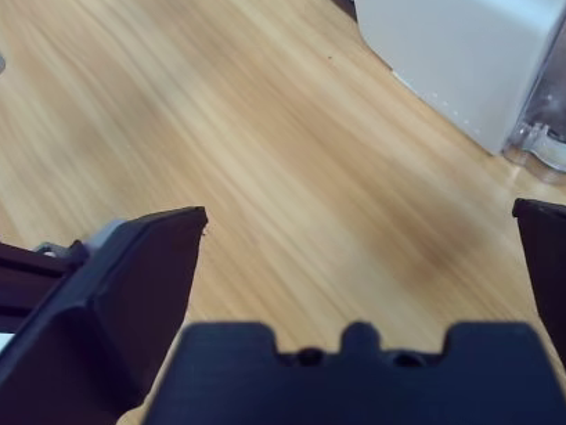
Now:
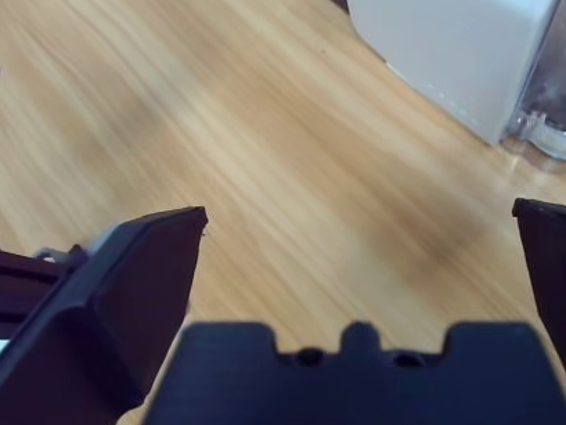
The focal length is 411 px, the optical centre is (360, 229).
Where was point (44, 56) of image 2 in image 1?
[51, 50]
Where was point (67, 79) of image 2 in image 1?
[73, 74]
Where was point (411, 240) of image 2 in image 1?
[411, 245]
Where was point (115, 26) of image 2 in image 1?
[123, 24]
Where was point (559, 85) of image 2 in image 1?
[563, 98]
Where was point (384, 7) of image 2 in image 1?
[391, 15]
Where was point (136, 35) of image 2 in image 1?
[144, 33]
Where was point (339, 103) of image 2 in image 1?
[344, 107]
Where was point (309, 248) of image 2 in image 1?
[309, 250]
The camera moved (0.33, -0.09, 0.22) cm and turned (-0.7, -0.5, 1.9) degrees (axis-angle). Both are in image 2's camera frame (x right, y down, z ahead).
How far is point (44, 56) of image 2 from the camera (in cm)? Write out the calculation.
Same point in image 1: (51, 50)
Lens distortion: small
Corrected for the turn = (51, 50) rotated by (0.7, 0.5, -1.9) degrees = (49, 55)
Disparity in x = 49 − 44 = 5 px, too small to triangulate
Depth by eye ≈ 44.2 cm
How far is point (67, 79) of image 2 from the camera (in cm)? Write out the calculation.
Same point in image 1: (73, 74)
Lens distortion: small
Corrected for the turn = (73, 74) rotated by (0.7, 0.5, -1.9) degrees = (72, 79)
Disparity in x = 72 − 67 = 5 px, too small to triangulate
Depth by eye ≈ 42.7 cm
